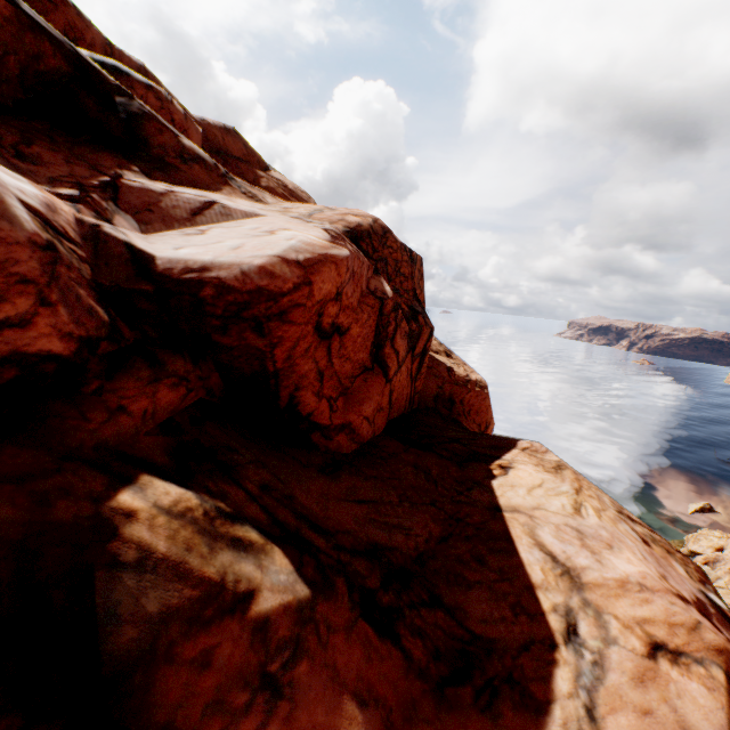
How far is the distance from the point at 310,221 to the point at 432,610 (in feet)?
39.8

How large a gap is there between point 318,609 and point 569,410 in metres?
81.1

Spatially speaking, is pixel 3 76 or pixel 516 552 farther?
pixel 3 76

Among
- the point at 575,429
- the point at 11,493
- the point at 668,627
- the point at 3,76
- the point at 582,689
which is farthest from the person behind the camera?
the point at 575,429

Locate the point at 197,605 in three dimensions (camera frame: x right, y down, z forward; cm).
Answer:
(-211, 304, 462)

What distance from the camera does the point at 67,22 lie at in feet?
50.5

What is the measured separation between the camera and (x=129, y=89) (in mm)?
14828

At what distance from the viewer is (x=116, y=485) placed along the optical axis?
17.5 feet

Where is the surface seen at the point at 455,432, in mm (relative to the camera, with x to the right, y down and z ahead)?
(3317, 2483, 13352)

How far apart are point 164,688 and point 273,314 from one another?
240 inches

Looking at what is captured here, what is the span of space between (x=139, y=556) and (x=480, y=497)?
7740 millimetres

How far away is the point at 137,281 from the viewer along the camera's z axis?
7.91 m

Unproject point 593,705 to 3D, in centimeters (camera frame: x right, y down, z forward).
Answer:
(360, 536, 574)

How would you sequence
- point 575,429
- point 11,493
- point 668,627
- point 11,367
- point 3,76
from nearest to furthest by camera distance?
point 11,493, point 11,367, point 668,627, point 3,76, point 575,429

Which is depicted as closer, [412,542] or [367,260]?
[412,542]

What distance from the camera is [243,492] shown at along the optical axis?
22.6 feet

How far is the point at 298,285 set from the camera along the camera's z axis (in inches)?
314

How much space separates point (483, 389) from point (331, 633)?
18.3 m

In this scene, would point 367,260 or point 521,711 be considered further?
point 367,260

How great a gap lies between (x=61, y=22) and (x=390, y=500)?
75.3ft

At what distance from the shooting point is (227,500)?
639cm

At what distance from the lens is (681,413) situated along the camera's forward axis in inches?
3127

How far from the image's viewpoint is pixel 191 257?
26.5 feet
